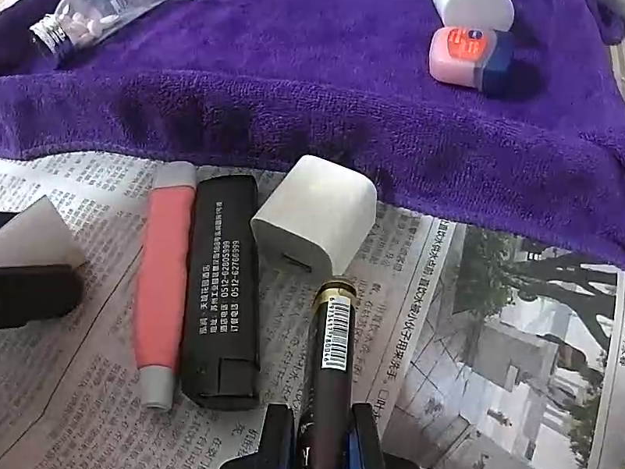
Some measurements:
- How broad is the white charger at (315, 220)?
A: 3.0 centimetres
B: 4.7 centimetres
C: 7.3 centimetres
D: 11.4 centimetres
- A: 3.0 centimetres
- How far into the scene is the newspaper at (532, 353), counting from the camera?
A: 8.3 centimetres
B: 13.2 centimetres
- B: 13.2 centimetres
